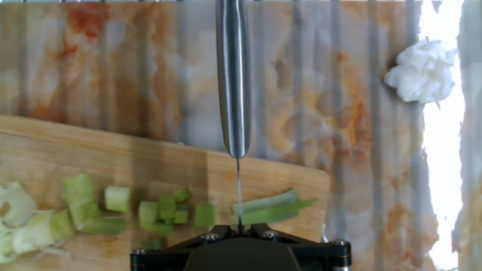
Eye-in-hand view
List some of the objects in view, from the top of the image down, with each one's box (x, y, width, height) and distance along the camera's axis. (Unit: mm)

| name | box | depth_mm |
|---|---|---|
| crumpled white tissue | [384, 40, 74, 63] | 335 |
| wooden cutting board | [0, 116, 330, 155] | 329 |
| chopped green leek piece | [63, 174, 38, 55] | 314 |
| chopped green leek piece | [105, 186, 26, 27] | 318 |
| chopped green leek piece | [172, 187, 19, 15] | 332 |
| chopped green leek piece | [232, 189, 67, 27] | 337 |
| chopped green leek piece | [159, 194, 17, 25] | 321 |
| chopped green leek piece | [232, 199, 86, 25] | 333 |
| chopped green leek piece | [139, 201, 21, 22] | 322 |
| chopped green leek piece | [194, 202, 23, 26] | 334 |
| chopped green leek piece | [174, 204, 14, 20] | 326 |
| chopped green leek piece | [50, 209, 25, 33] | 314 |
| chopped green leek piece | [23, 210, 33, 38] | 309 |
| chopped green leek piece | [80, 217, 47, 18] | 312 |
| chopped green leek piece | [140, 222, 33, 14] | 330 |
| chopped green leek piece | [0, 231, 14, 24] | 311 |
| chopped green leek piece | [141, 239, 22, 11] | 331 |

